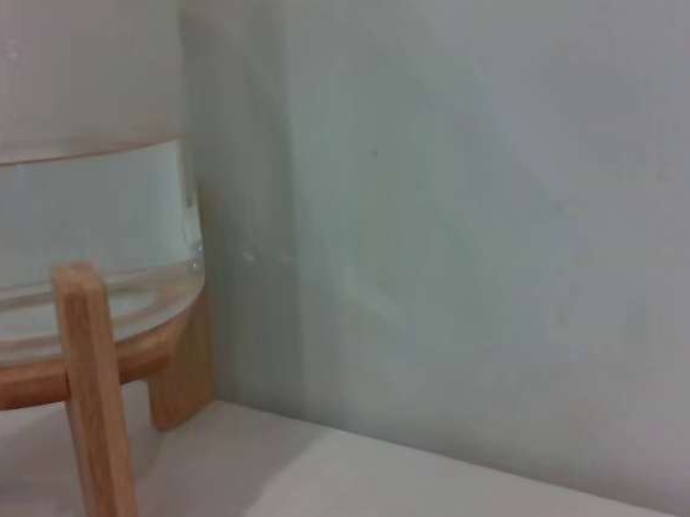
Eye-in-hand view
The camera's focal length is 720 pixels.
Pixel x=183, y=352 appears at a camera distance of 43.6cm.
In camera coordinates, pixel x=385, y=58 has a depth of 35.3cm.
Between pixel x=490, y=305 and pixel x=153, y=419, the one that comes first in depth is pixel x=490, y=305.
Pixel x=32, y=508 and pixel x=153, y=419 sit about 8.5cm from each other.
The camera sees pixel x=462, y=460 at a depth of 40.1cm.
